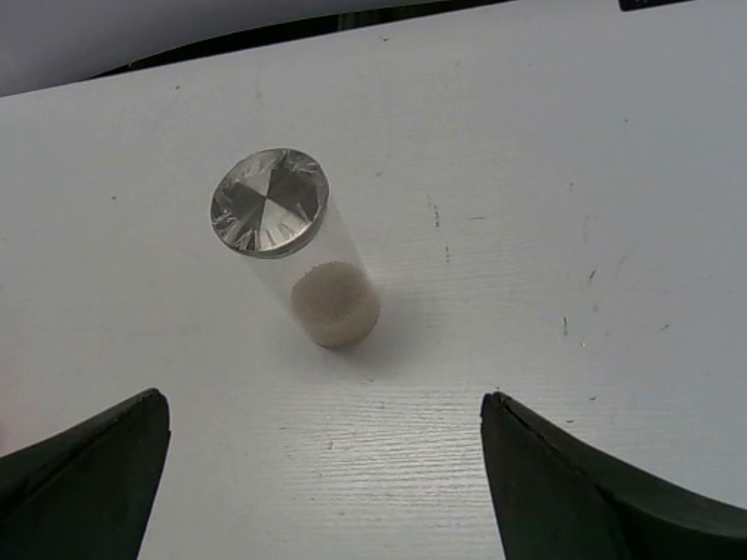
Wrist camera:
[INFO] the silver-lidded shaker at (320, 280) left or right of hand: Left.
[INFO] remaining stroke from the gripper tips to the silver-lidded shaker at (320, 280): 17 centimeters.
